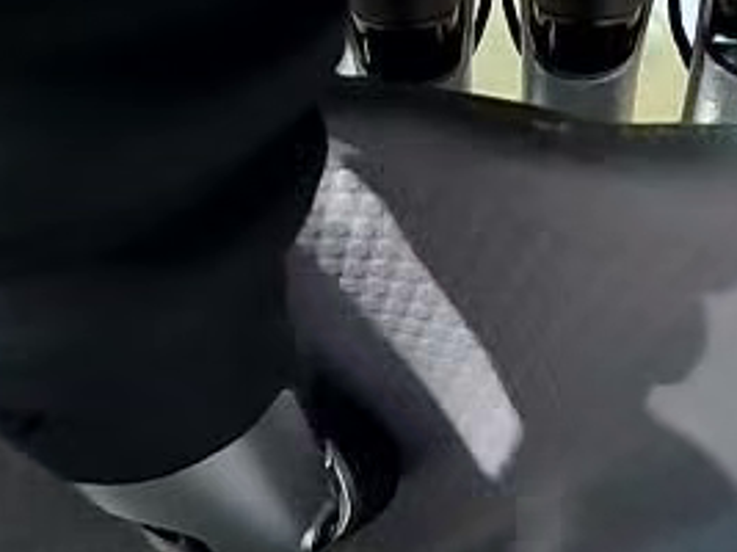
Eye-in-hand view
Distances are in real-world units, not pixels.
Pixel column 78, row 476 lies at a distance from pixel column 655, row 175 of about 6.4 cm.
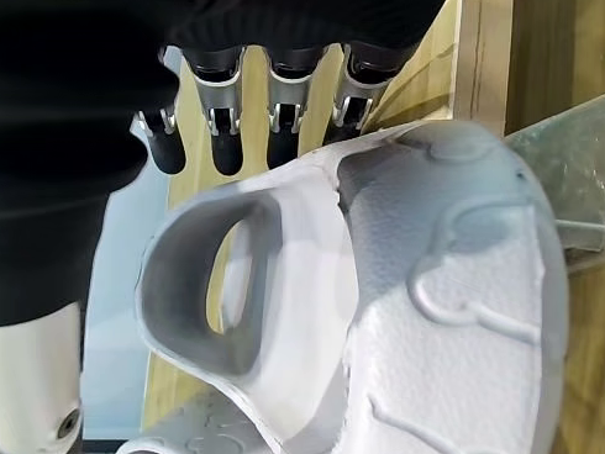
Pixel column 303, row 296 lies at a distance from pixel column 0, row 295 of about 8.9 cm.
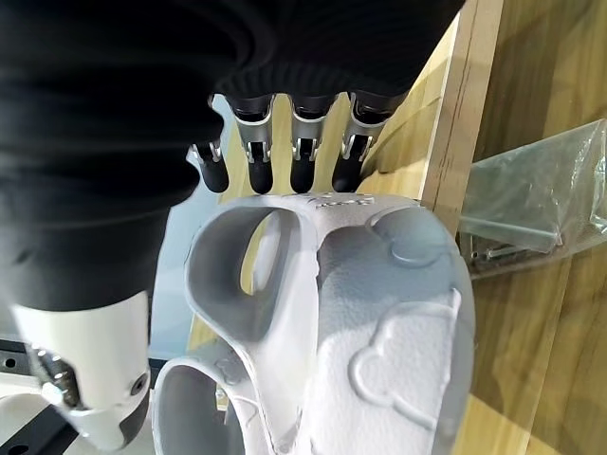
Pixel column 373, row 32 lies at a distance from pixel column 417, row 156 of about 7.6 cm.
